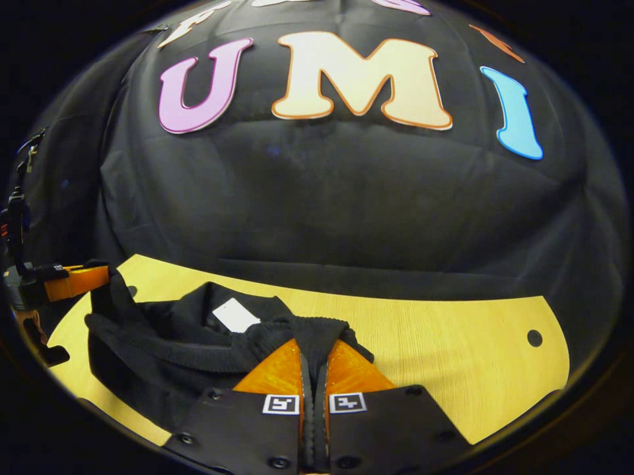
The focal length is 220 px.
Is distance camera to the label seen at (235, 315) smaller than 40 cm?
yes

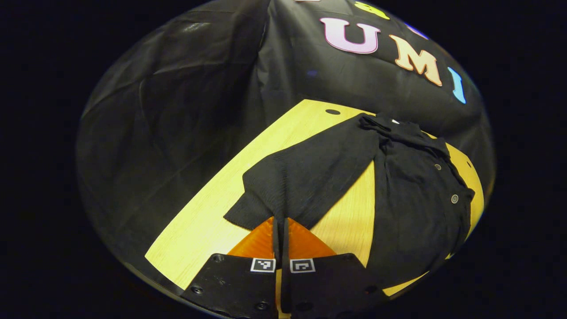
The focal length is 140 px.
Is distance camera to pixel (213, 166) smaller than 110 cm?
yes

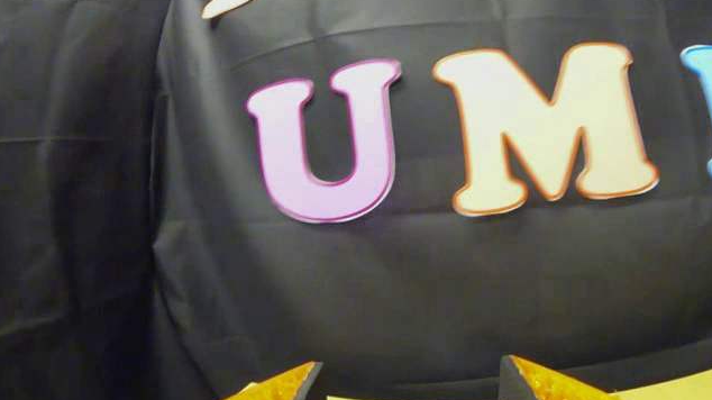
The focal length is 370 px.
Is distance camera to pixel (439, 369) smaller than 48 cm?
no

